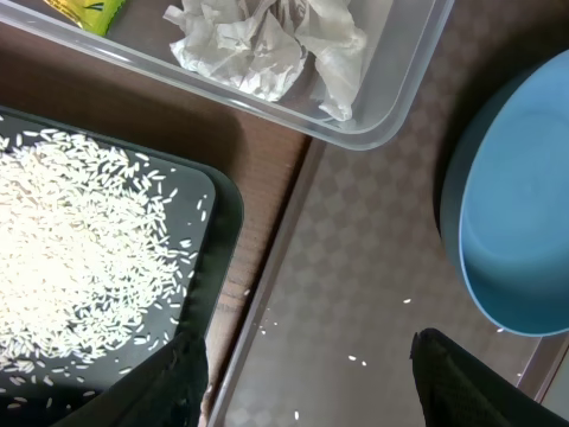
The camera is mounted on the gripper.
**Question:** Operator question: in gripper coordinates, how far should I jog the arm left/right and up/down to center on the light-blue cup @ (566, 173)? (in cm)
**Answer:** 20.8 centimeters to the right; 3.3 centimeters down.

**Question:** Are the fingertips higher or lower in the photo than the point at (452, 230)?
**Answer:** Lower.

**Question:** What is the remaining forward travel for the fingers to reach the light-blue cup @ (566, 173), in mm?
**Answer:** 218 millimeters.

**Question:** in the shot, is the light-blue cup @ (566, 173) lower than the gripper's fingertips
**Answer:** No.

